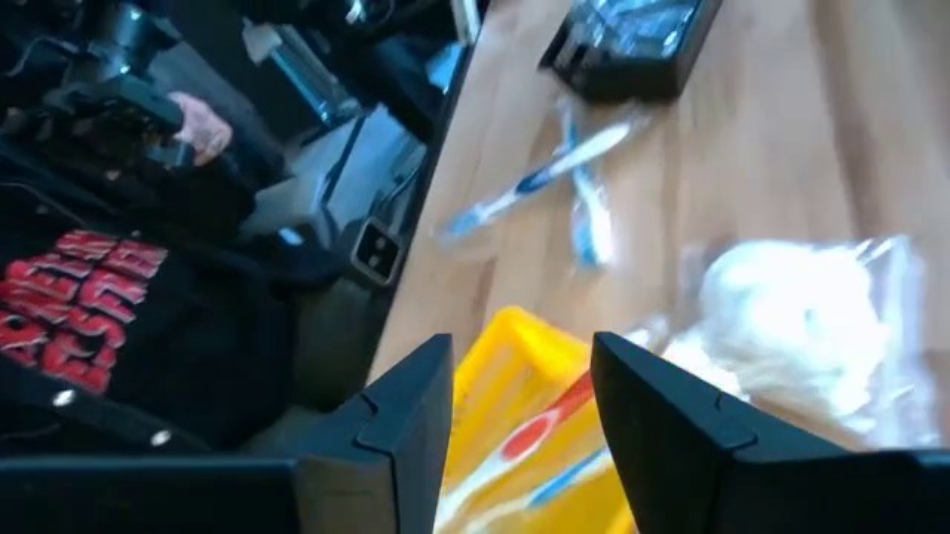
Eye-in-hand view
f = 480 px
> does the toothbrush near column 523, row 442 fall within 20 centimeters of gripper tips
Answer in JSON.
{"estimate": true}
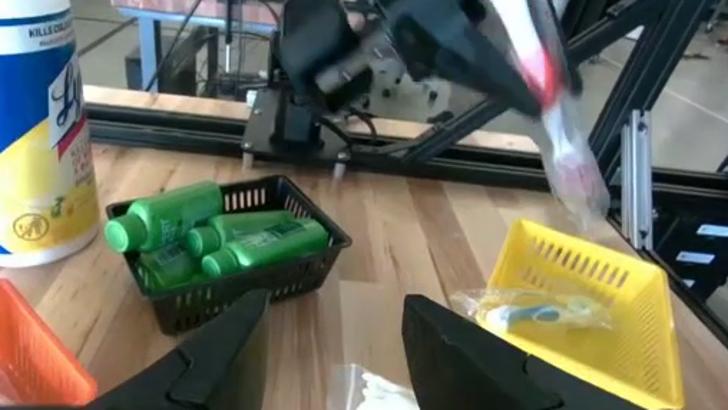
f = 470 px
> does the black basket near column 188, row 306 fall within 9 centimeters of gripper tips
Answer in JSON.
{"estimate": false}
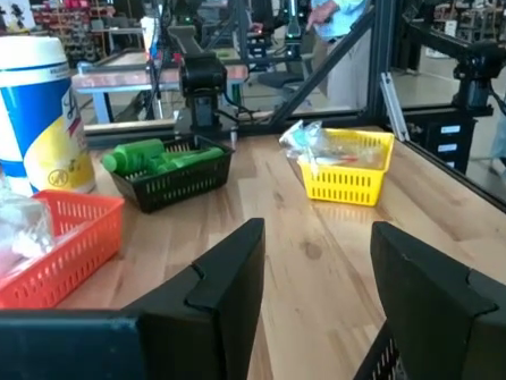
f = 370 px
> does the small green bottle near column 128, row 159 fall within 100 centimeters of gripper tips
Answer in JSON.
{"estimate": true}
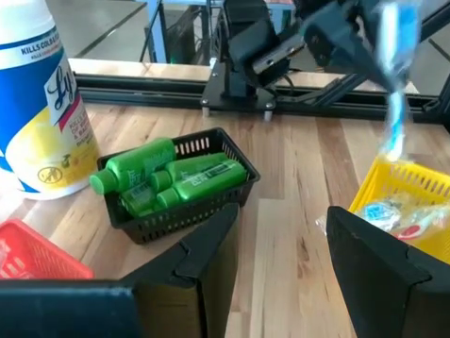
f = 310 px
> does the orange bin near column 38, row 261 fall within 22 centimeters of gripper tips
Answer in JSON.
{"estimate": false}
